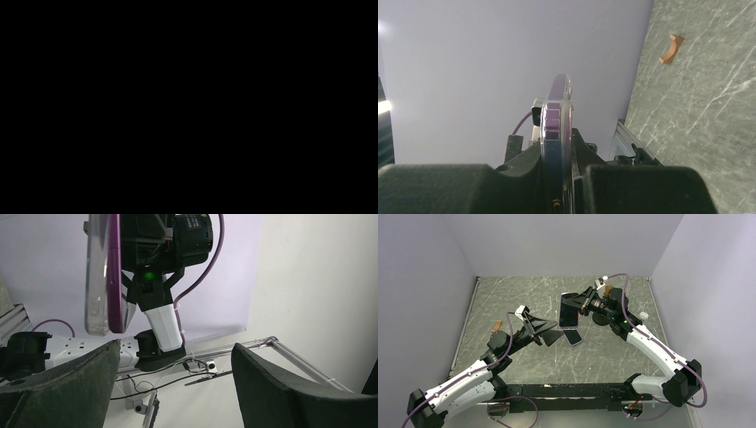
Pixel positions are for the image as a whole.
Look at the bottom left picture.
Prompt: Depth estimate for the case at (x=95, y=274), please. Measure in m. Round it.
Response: About 0.11 m.

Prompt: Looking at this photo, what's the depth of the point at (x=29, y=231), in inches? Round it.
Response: It's roughly 23 in from the lens.

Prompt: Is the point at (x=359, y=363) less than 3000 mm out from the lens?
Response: Yes

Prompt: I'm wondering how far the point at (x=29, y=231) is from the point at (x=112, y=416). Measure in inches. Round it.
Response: Just about 35 in.

